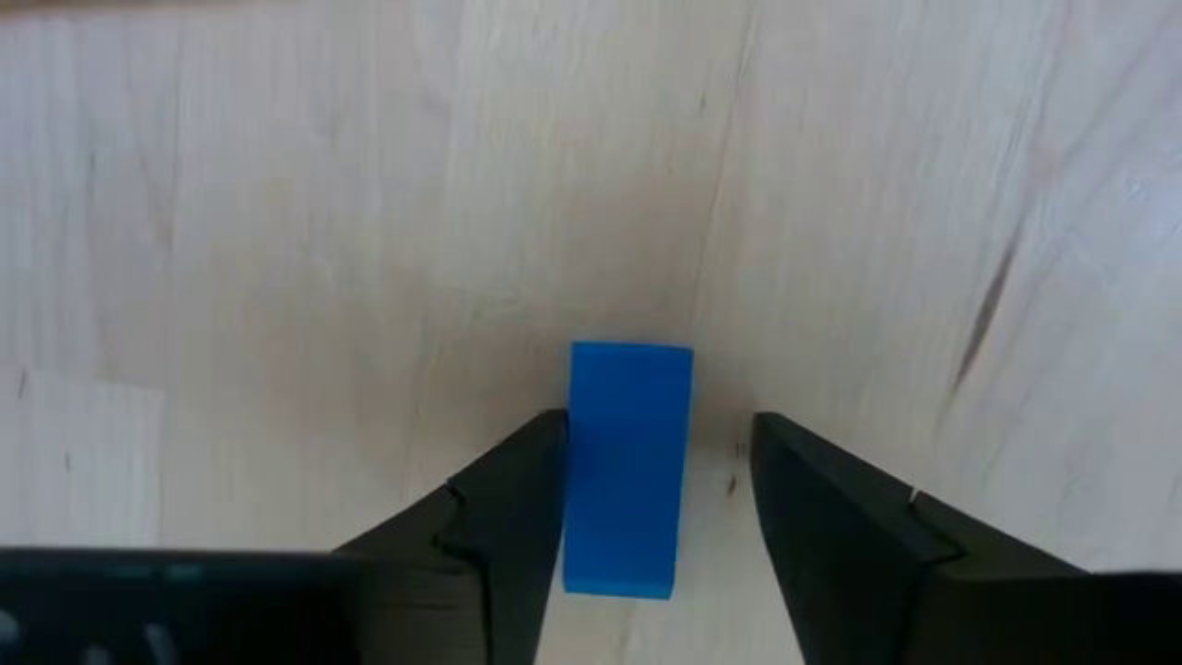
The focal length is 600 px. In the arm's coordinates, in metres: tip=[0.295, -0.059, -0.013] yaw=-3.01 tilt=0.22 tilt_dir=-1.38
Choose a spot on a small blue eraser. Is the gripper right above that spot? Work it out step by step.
Small blue eraser: at (628, 460)
Going straight down, the gripper lands at: (651, 443)
Offset right in the image ≈ -0.006 m
Offset up in the image ≈ 0.002 m
Image right, in the arm's axes = (cos(yaw), sin(yaw)) = (cos(-3.01), sin(-3.01)) = (-0.991, -0.131)
Image up, in the arm's axes = (-sin(yaw), cos(yaw)) = (0.131, -0.991)
Move = offset right × image right + offset up × image up = -0.006 × (-0.991, -0.131) + 0.002 × (0.131, -0.991) = (0.006, -0.001) m
Target = tip + move = (0.295, -0.059) + (0.006, -0.001) = (0.301, -0.060) m
Distance to move = √(0.006² + (-0.001)²) = 0.006 m
Lined up (within 0.02 m)? 0.006 < 0.02, so yes
